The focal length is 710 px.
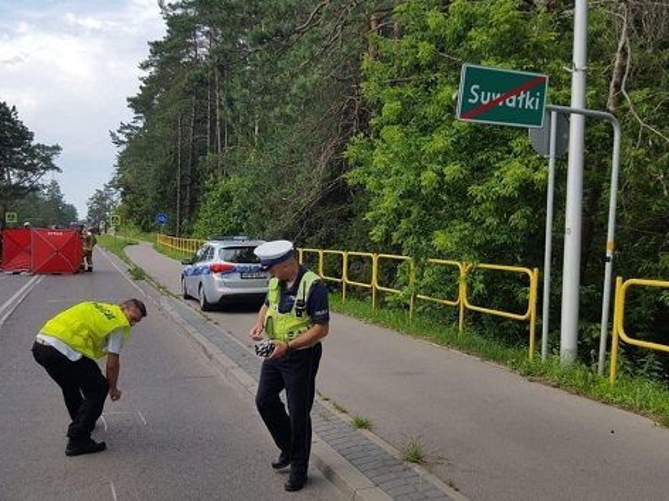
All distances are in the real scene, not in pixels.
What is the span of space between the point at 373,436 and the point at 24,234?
85.6 ft

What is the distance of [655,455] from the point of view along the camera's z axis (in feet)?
16.8

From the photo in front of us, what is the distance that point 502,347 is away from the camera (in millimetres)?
9385

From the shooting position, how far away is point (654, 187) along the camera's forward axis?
10.1m

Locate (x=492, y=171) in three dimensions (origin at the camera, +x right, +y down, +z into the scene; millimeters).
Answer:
(2234, -1112, 10049)

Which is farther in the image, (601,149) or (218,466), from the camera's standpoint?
(601,149)

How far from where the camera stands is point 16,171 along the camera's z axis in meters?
75.7

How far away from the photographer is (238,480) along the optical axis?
16.2ft

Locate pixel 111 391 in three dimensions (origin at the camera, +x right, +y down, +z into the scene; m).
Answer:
(-1.72, 1.09, 5.46)

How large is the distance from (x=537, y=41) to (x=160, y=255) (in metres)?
38.1

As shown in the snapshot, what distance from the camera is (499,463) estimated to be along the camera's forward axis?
16.3 ft

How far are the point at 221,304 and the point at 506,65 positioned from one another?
7.91 metres

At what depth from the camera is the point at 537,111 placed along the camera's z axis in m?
7.66

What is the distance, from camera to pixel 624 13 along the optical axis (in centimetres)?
952

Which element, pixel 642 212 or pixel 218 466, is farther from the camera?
pixel 642 212

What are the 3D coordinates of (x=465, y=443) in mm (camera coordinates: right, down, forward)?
(1002, 1479, 5434)

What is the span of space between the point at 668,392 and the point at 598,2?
6.39 m

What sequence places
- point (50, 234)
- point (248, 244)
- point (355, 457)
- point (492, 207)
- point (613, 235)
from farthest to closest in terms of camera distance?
point (50, 234) > point (248, 244) > point (492, 207) > point (613, 235) > point (355, 457)

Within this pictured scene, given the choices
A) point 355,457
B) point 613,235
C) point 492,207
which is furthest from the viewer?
point 492,207

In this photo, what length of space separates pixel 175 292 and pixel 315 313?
15220 millimetres

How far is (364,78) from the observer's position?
18444 millimetres

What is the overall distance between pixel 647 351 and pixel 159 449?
7.58m
